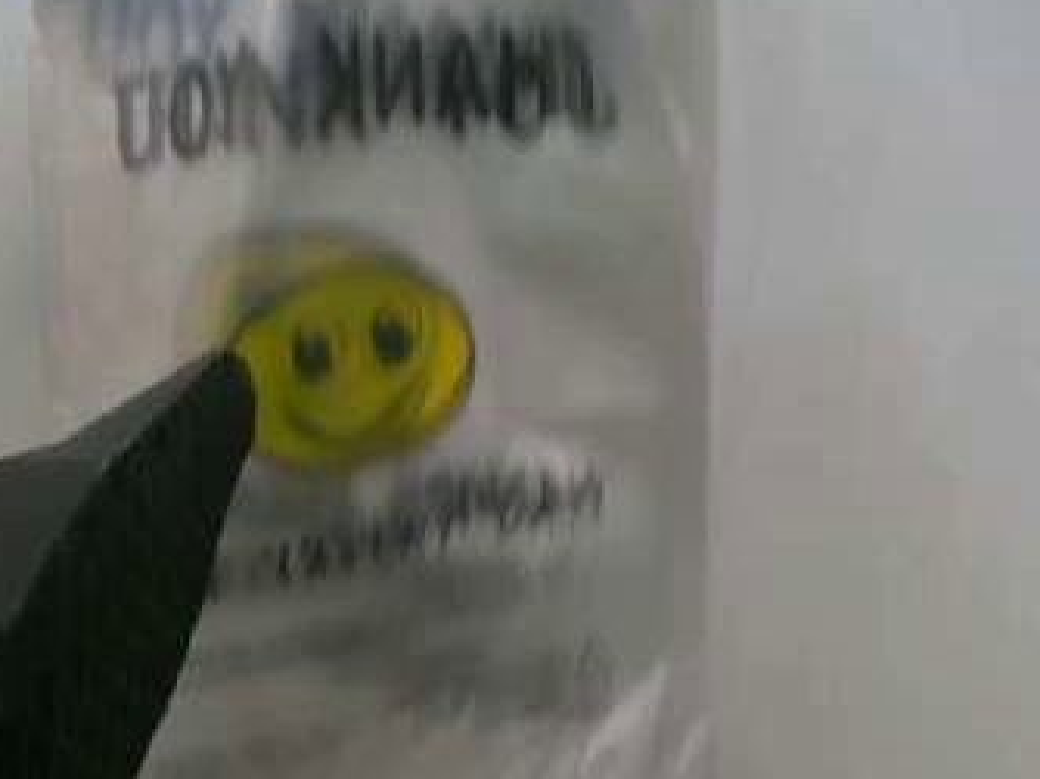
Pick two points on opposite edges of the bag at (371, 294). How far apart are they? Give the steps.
Real span ≈ 29.5 cm
Opposite edges: (48, 294), (703, 294)
Span in pixels = 703 - 48 = 655 px
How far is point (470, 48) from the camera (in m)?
0.43
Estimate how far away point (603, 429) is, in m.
0.47
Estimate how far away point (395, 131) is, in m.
0.42
